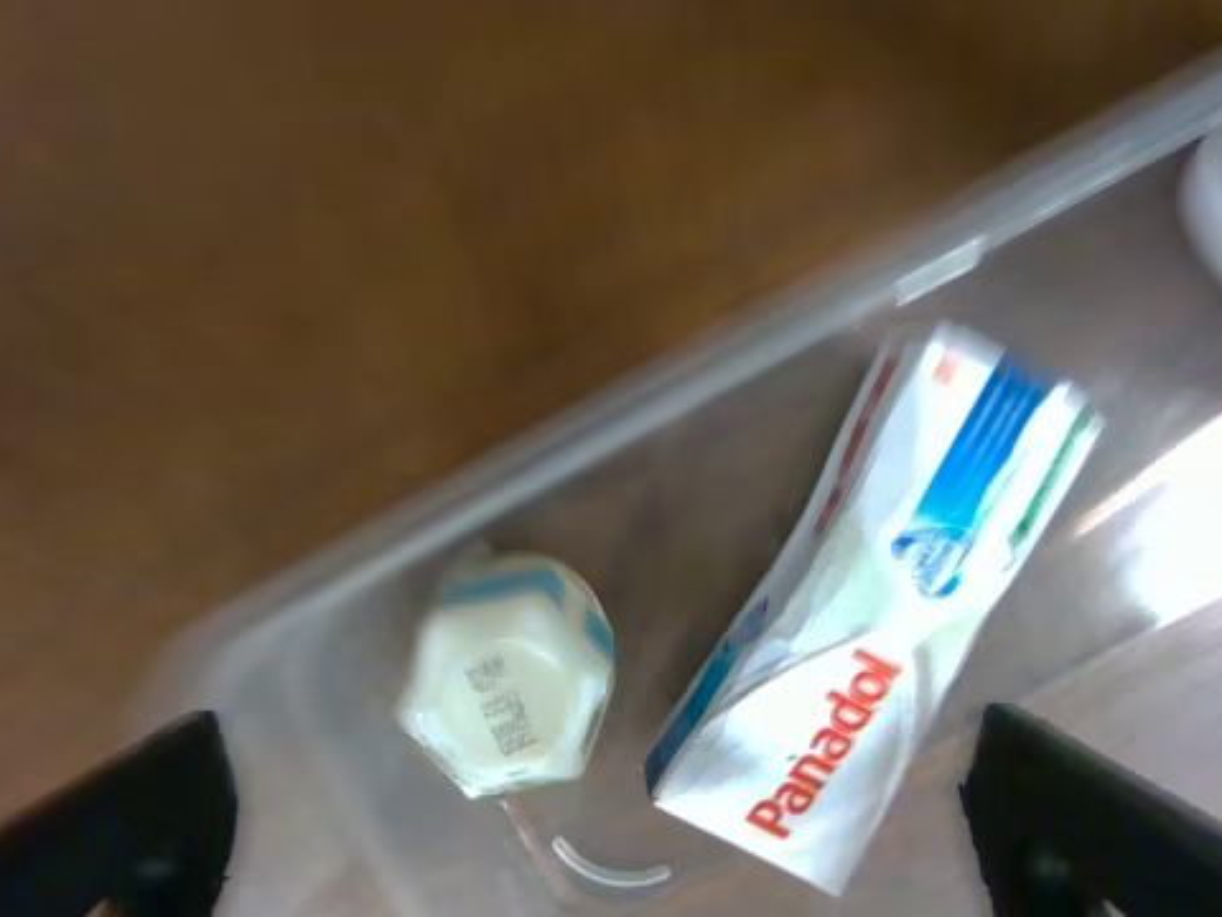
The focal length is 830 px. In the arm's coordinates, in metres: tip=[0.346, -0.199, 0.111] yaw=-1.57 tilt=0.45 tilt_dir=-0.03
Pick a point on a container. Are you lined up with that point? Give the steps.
Container: at (653, 487)
Spot straight below the gripper: (600, 613)
Error right in the picture ≈ 0.013 m
Error up in the picture ≈ 0.025 m
Picture right, in the arm's axes = (cos(yaw), sin(yaw)) = (cos(-1.57), sin(-1.57)) = (0.001, -1.000)
Picture up, in the arm's axes = (-sin(yaw), cos(yaw)) = (1.000, 0.001)
Move = error right × picture right + error up × picture up = 0.013 × (0.001, -1.000) + 0.025 × (1.000, 0.001) = (0.025, -0.013) m
Goal = tip + move = (0.346, -0.199) + (0.025, -0.013) = (0.371, -0.212) m
Length of the move = √(0.025² + (-0.013)²) = 0.028 m
Lined up (within 0.02 m)? 0.028 ≥ 0.02, so no
